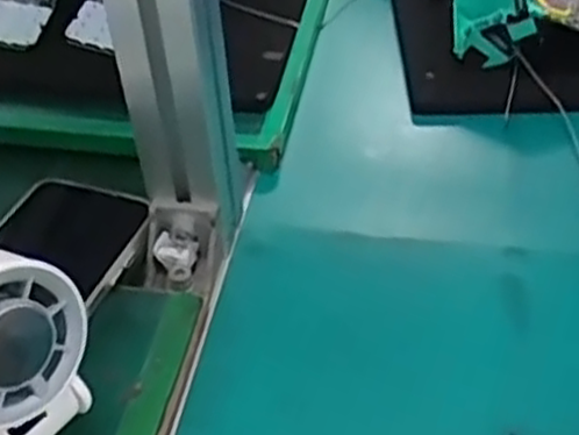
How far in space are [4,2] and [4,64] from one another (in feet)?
0.173

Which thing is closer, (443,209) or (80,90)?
(443,209)

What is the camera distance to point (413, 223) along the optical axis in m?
0.482

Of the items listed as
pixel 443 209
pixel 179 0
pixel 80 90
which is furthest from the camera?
pixel 80 90

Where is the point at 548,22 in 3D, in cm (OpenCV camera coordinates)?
(16.5, -12.3, 52.6)

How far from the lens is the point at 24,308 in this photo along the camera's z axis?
30.2 centimetres

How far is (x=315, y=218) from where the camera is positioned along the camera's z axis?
1.614 ft

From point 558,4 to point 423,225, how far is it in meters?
0.179

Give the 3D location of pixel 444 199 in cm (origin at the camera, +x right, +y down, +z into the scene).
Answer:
(9.3, -1.1, 49.4)

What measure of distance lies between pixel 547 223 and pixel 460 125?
103 mm

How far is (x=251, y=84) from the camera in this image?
1.751 ft

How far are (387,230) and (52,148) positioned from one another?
21.7cm

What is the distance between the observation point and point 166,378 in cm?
38.5

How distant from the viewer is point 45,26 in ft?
1.895

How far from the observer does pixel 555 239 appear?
1.498 ft

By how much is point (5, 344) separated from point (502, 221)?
283mm

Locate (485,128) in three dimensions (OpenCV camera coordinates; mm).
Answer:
(127, -57, 534)

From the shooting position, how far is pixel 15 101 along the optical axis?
1.791 feet

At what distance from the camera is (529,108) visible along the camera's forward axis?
543 mm

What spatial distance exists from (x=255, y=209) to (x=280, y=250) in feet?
0.099

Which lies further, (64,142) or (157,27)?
(64,142)

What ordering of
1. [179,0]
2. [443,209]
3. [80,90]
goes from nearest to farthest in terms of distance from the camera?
[179,0], [443,209], [80,90]
